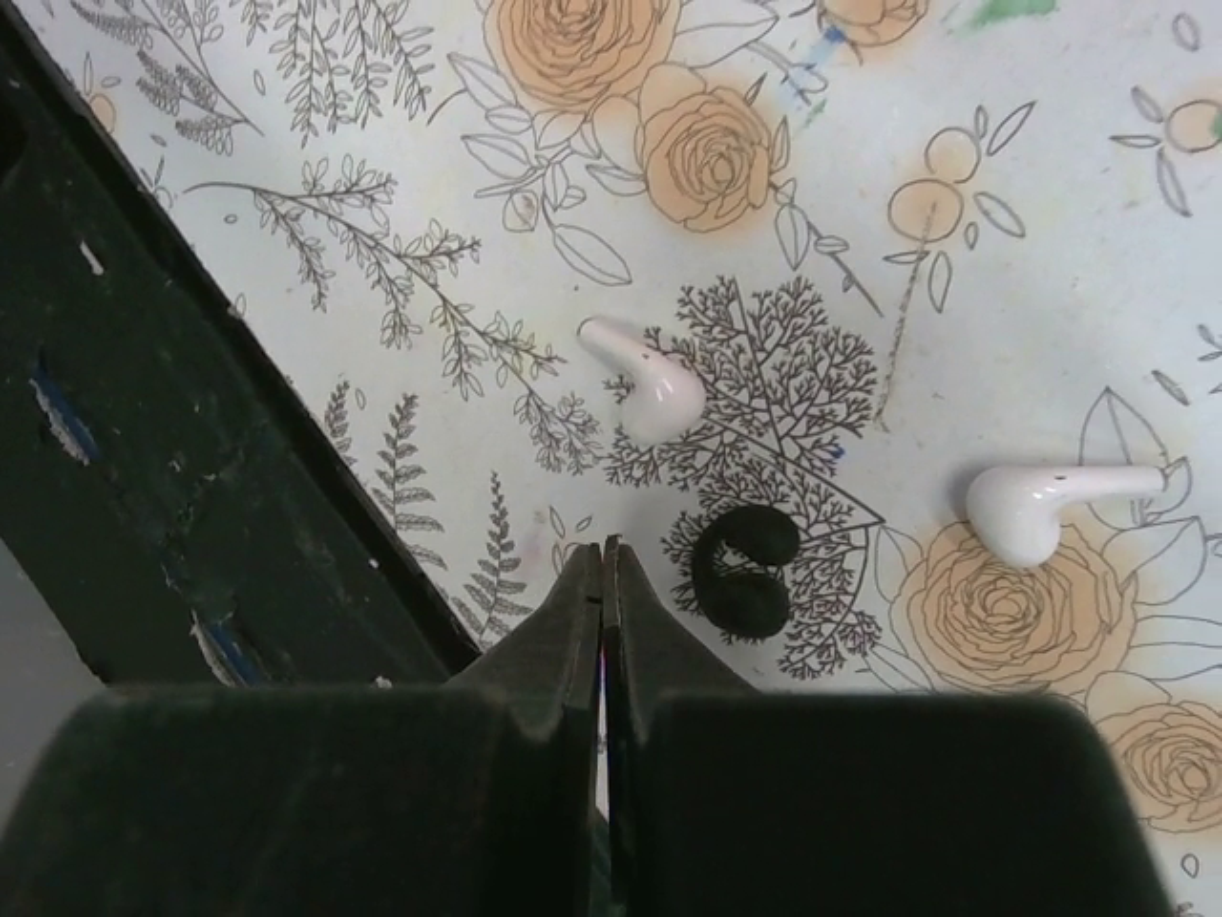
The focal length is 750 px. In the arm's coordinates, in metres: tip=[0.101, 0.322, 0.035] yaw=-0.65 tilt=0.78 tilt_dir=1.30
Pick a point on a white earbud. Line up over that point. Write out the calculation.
White earbud: pixel (663, 405)
Where the gripper would land: (638, 538)
Gap right in the picture ≈ 0.009 m
Gap up in the picture ≈ 0.031 m
Picture right, in the arm's axes = (cos(yaw), sin(yaw)) = (cos(-0.65), sin(-0.65)) = (0.796, -0.605)
Picture up, in the arm's axes = (-sin(yaw), cos(yaw)) = (0.605, 0.796)
Move = gap right × picture right + gap up × picture up = 0.009 × (0.796, -0.605) + 0.031 × (0.605, 0.796) = (0.026, 0.019) m
Target = tip + move = (0.101, 0.322) + (0.026, 0.019) = (0.127, 0.341) m
Length of the move = √(0.026² + 0.019²) = 0.032 m
Lined up to begin with (within 0.02 m)? 0.032 ≥ 0.02, so no
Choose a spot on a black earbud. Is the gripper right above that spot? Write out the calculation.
Black earbud: pixel (745, 602)
Where the gripper would land: (638, 538)
Gap right in the picture ≈ 0.026 m
Gap up in the picture ≈ -0.009 m
Picture right, in the arm's axes = (cos(yaw), sin(yaw)) = (cos(-0.65), sin(-0.65)) = (0.796, -0.605)
Picture up, in the arm's axes = (-sin(yaw), cos(yaw)) = (0.605, 0.796)
Move = gap right × picture right + gap up × picture up = 0.026 × (0.796, -0.605) + (-0.009) × (0.605, 0.796) = (0.015, -0.023) m
Target = tip + move = (0.101, 0.322) + (0.015, -0.023) = (0.116, 0.299) m
Length of the move = √(0.015² + (-0.023)²) = 0.027 m
Lined up (within 0.02 m)? 0.027 ≥ 0.02, so no
